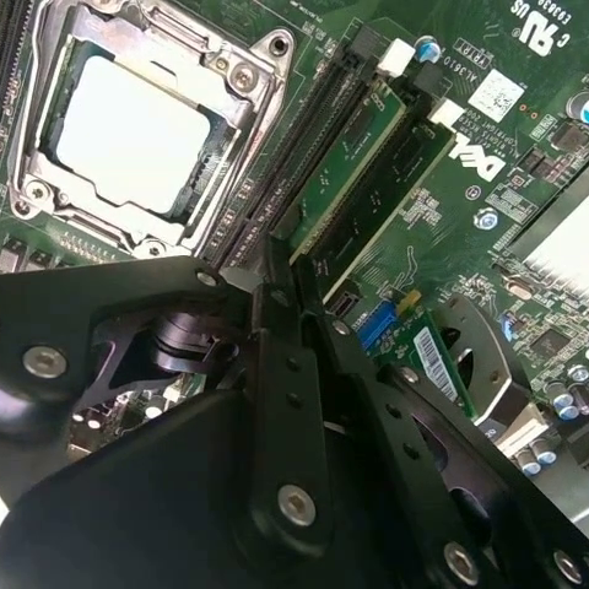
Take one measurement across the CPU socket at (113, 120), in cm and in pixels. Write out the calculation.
Physical size ~ 7.8 cm
Edge pixels: (26, 100), (256, 154)
Size in pixels = sqrt((256 - 26)**2 + (154 - 100)**2) = 236 px
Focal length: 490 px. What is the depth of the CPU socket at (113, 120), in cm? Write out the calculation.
Distance = focal length * physical size / size in pixels = 490 * 7.8 / 236 = 16.2 cm
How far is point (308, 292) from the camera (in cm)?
14.4
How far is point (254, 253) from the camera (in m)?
0.181
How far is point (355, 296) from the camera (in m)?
0.184
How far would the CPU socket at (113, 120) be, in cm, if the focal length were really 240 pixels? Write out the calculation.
Distance = focal length * physical size / size in pixels = 240 * 7.8 / 236 = 7.9 cm
